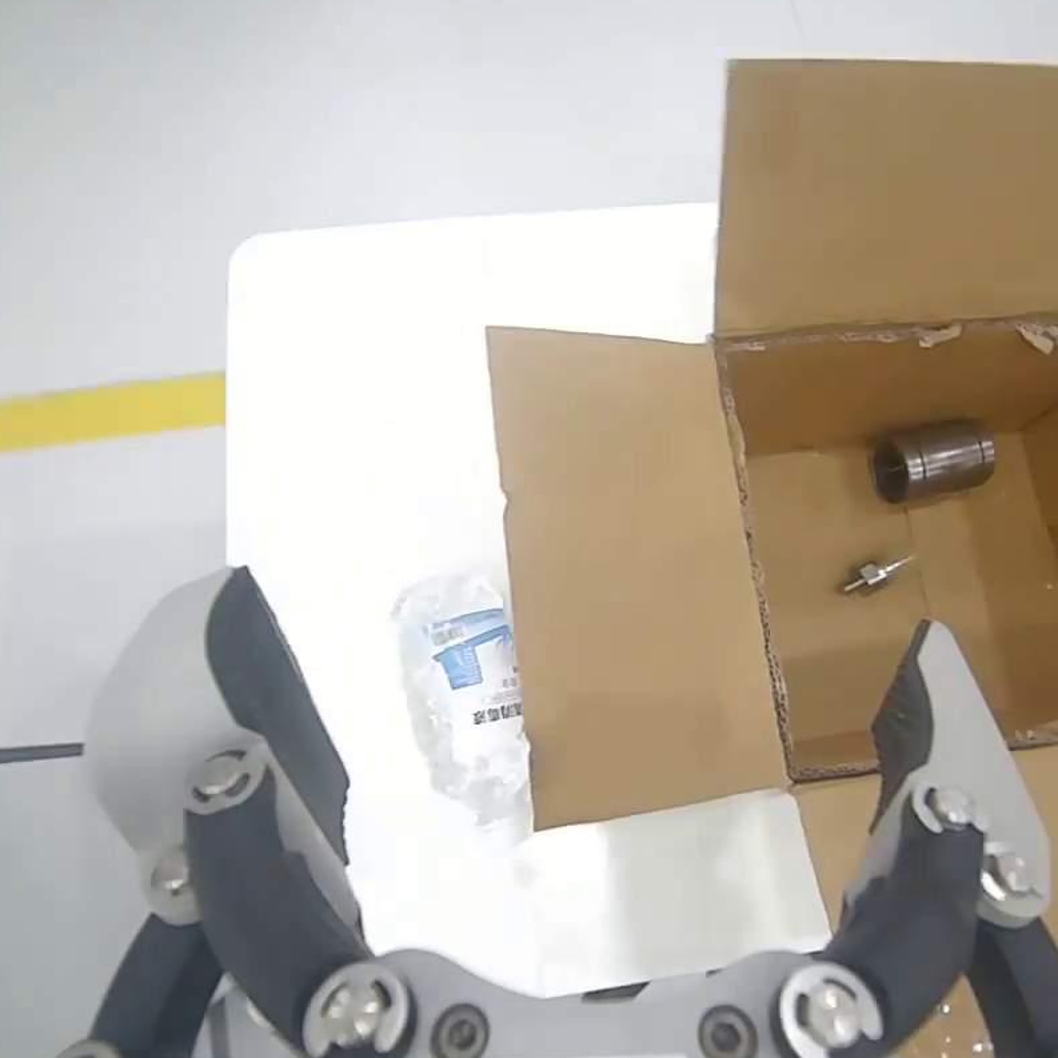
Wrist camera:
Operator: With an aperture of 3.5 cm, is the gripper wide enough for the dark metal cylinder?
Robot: No
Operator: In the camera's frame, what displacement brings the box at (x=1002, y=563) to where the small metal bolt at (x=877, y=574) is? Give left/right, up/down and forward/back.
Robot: 11.3 cm left, 0.9 cm down, 3.0 cm back
